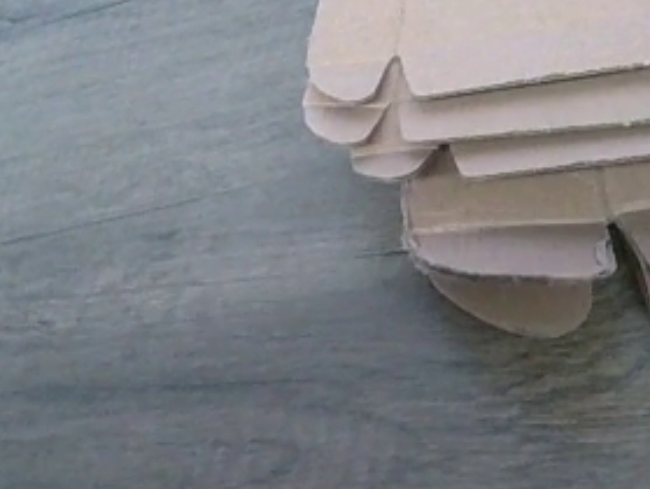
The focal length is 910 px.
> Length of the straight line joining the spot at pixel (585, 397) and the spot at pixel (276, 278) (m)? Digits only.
0.110
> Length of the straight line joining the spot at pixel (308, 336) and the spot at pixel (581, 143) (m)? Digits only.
0.098
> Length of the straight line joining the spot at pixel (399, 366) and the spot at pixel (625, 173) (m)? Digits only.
0.086
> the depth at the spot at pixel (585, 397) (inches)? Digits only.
9.2
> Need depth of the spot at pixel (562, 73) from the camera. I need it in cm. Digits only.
25.9
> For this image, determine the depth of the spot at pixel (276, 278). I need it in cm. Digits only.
29.8
